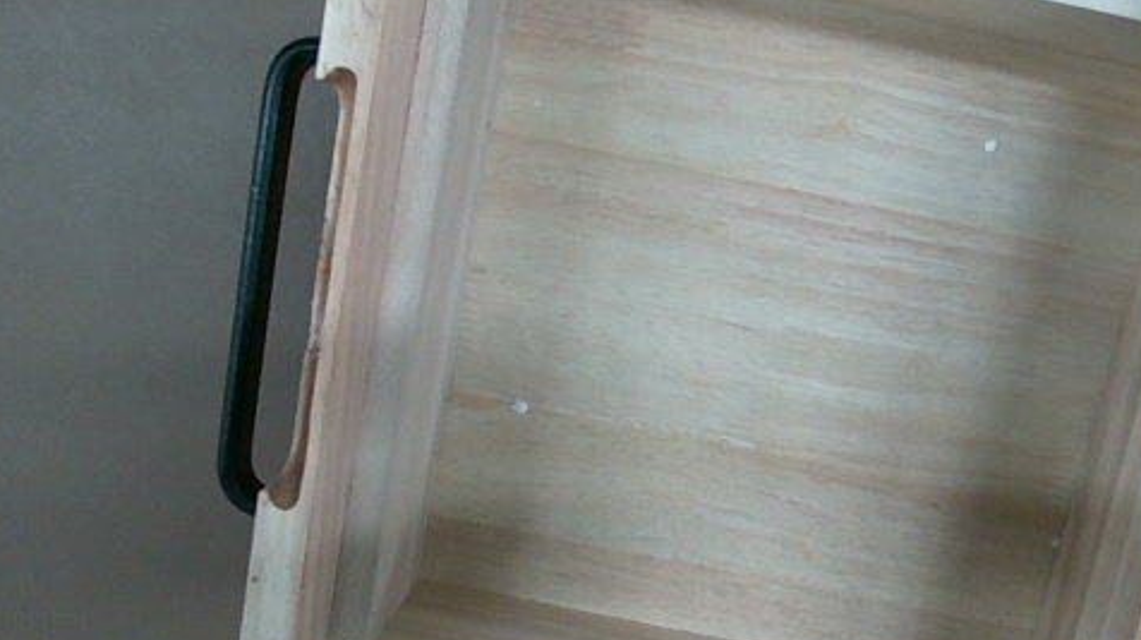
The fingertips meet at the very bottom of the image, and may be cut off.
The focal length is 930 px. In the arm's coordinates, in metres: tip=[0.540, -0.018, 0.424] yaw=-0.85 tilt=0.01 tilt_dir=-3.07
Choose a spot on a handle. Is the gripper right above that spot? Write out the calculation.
Handle: pixel (293, 61)
Spot straight below the gripper: (646, 375)
Offset right in the picture ≈ -0.111 m
Offset up in the picture ≈ 0.118 m
Picture right, in the arm's axes = (cos(yaw), sin(yaw)) = (cos(-0.85), sin(-0.85)) = (0.660, -0.751)
Picture up, in the arm's axes = (-sin(yaw), cos(yaw)) = (0.751, 0.660)
Move = offset right × picture right + offset up × picture up = -0.111 × (0.660, -0.751) + 0.118 × (0.751, 0.660) = (0.015, 0.161) m
Goal = tip + move = (0.540, -0.018) + (0.015, 0.161) = (0.555, 0.143) m
Length of the move = √(0.015² + 0.161²) = 0.162 m
Lined up (within 0.02 m)? 0.162 ≥ 0.02, so no
